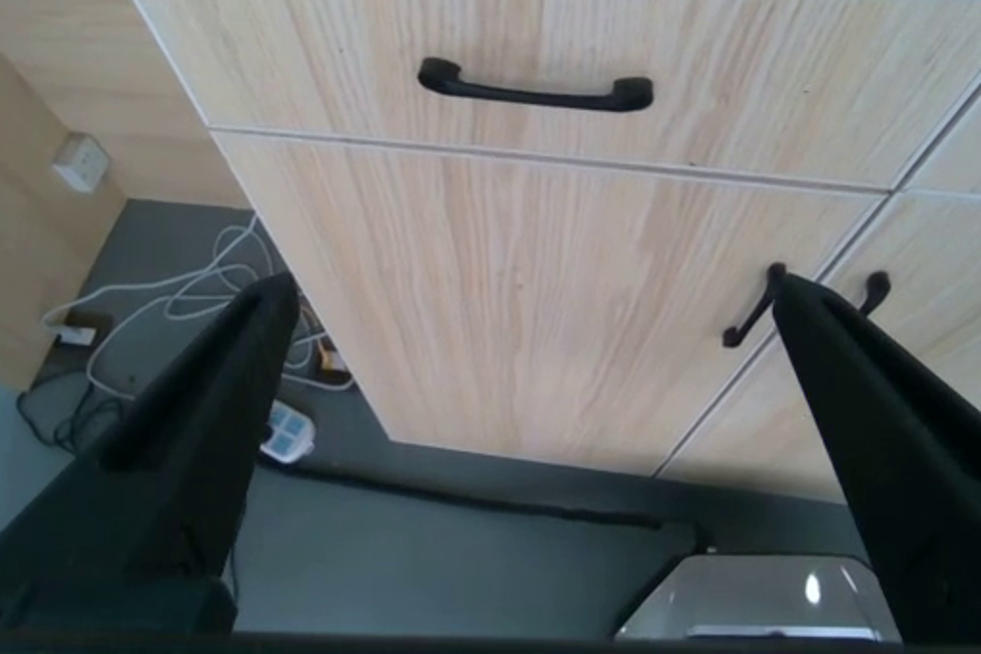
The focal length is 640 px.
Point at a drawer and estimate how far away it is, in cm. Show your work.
Position in the image: (810, 78)
Endpoints: (163, 46), (962, 92)
Size in pixels = √((962 - 163)² + (92 - 46)²) = 800 px
Physical size ≈ 40.8 cm
Depth = focal length × physical size / size in pixels = 640 × 40.8 / 800 = 32.6 cm
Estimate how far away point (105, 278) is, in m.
1.180
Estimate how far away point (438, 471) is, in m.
1.026
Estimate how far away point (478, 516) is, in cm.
99.5
